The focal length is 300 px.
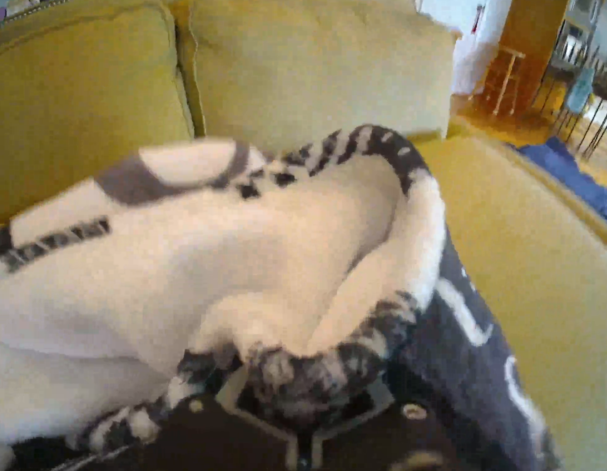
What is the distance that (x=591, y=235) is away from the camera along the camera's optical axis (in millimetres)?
396

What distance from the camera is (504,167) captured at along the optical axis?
0.510m

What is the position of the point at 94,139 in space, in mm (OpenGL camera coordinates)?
(-320, 152, -433)

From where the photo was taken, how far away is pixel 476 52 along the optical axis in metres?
2.809

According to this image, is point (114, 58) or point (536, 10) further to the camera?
point (536, 10)

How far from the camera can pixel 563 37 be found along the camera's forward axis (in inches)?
88.62

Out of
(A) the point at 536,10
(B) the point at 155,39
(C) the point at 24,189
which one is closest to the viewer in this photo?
(C) the point at 24,189

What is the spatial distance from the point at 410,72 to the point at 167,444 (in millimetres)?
734

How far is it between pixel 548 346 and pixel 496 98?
360.1cm

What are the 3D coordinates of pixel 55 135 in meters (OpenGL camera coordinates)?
(-0.371, 0.156, -0.404)

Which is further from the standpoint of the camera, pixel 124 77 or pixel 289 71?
pixel 289 71

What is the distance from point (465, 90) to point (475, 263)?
350.7cm

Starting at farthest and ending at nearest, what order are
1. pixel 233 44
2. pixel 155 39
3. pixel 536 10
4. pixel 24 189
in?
pixel 536 10 → pixel 233 44 → pixel 155 39 → pixel 24 189

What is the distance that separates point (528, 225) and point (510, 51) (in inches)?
130.41

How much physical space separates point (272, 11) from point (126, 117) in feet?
0.996

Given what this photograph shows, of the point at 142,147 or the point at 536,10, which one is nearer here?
the point at 142,147

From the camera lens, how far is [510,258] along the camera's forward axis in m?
0.340

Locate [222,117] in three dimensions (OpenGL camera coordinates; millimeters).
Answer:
(-143, 212, -540)

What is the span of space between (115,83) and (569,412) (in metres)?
0.689

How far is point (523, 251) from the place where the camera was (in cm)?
35.1

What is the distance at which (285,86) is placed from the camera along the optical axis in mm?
539

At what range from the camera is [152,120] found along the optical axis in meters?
0.473

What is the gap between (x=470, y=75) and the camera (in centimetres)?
295.7
